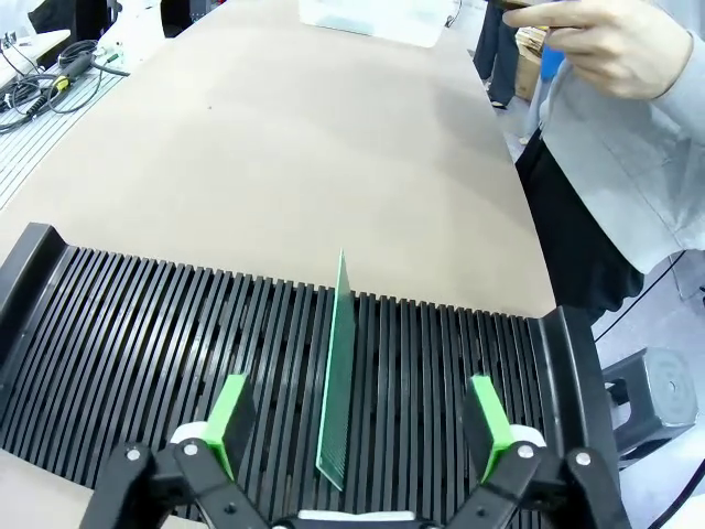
camera-to-surface at 112,312 distance:
0.25 meters
camera-to-surface at 292,379 distance:
0.25 meters
estimated depth of the surface at 263,105:
0.48 meters
the surface at 449,359 distance to camera:
0.28 meters
the surface at 343,339 z distance from camera:
0.25 meters
the surface at 620,259 farther than the surface at 14,283 by:
0.21 meters
est. distance the surface at 112,312 to the surface at 620,259:
0.56 meters
